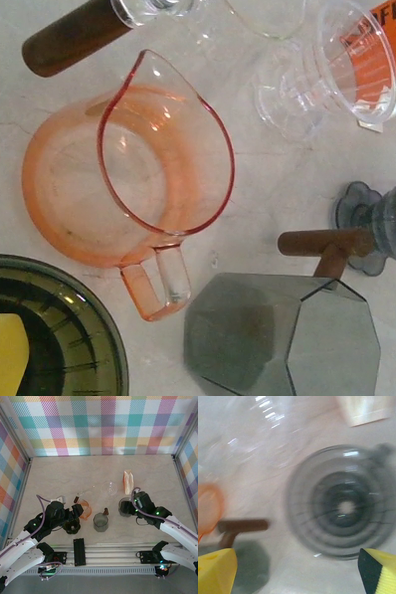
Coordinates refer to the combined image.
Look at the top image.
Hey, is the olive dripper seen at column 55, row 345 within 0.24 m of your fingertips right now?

yes

